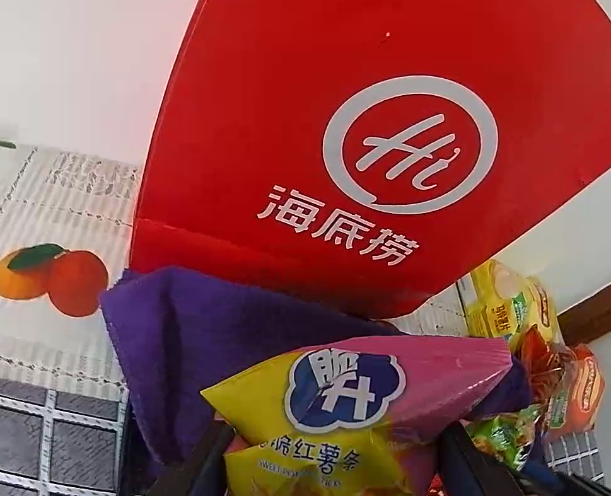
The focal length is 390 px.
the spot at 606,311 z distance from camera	52 cm
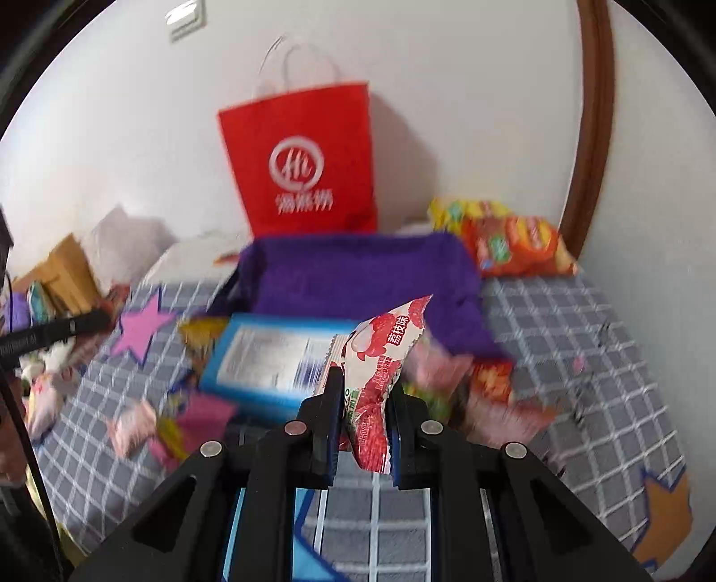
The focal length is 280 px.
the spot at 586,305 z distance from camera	32 cm
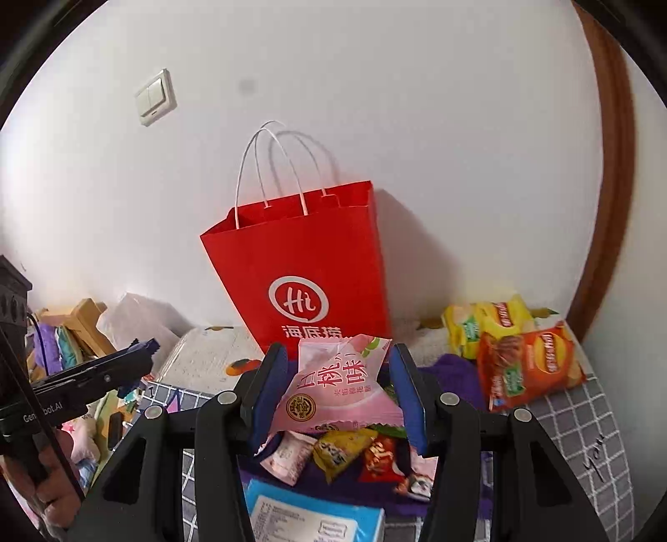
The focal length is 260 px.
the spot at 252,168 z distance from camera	35 cm
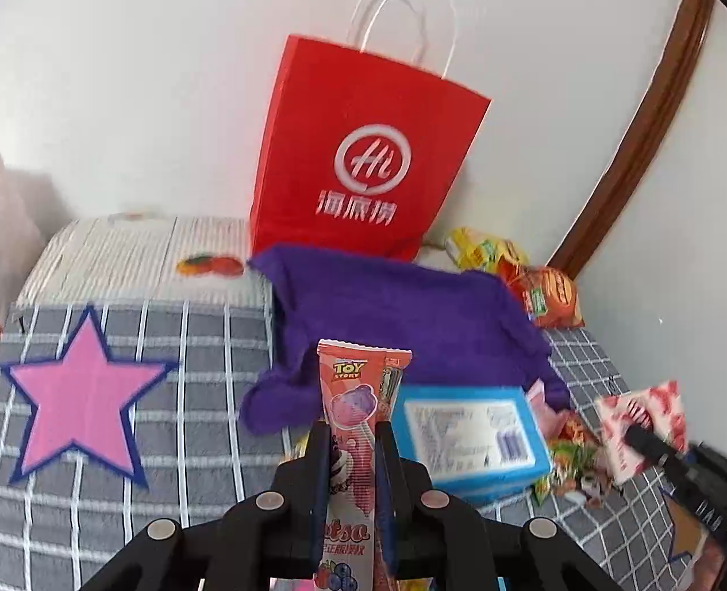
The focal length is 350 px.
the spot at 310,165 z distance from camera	36 cm
